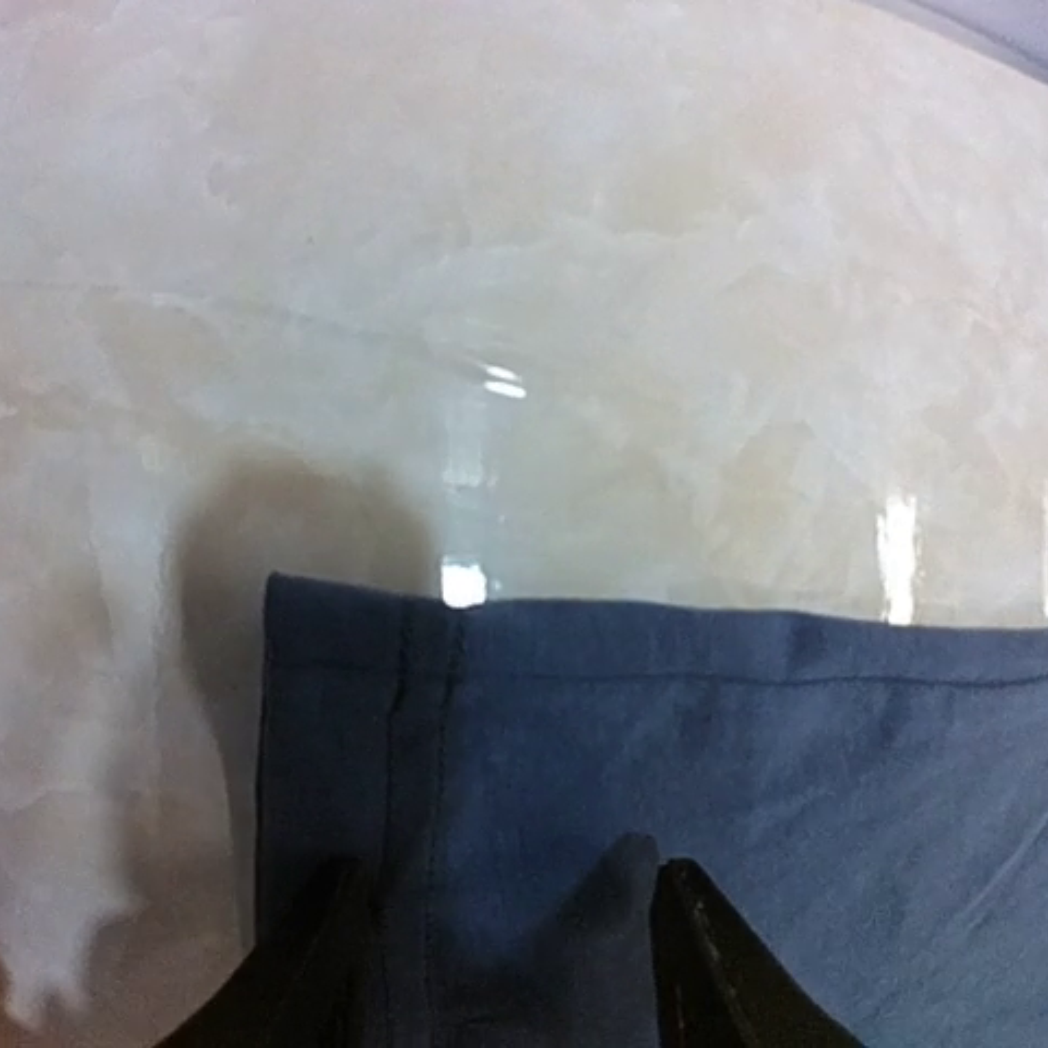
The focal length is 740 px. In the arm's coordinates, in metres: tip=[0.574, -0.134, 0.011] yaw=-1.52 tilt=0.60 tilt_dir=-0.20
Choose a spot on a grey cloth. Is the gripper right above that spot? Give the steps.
Grey cloth: at (957, 819)
Where the gripper would land: (502, 881)
Gap right in the picture ≈ 0.085 m
Gap up in the picture ≈ -0.001 m
Picture right, in the arm's axes = (cos(yaw), sin(yaw)) = (cos(-1.52), sin(-1.52)) = (0.051, -0.999)
Picture up, in the arm's axes = (-sin(yaw), cos(yaw)) = (0.999, 0.051)
Move = gap right · picture right + gap up · picture up = 0.085 · (0.051, -0.999) + (-0.001) · (0.999, 0.051) = (0.003, -0.085) m
Goal = tip + move = (0.574, -0.134) + (0.003, -0.085) = (0.577, -0.219) m
Length of the move = √(0.003² + (-0.085)²) = 0.085 m
Lined up (within 0.02 m)? 0.085 ≥ 0.02, so no
